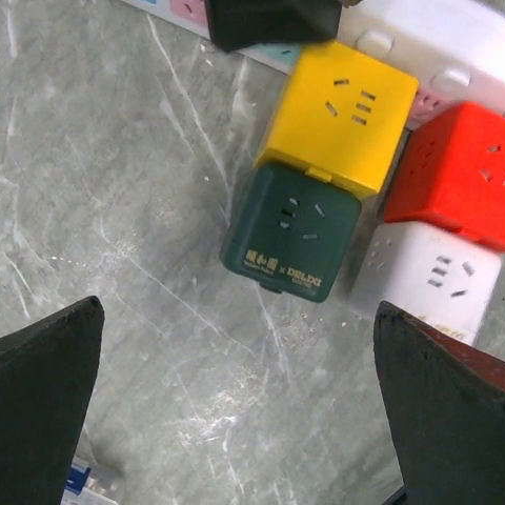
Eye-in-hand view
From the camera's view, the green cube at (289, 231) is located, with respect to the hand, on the right.
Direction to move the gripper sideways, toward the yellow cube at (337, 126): right.
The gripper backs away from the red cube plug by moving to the left.
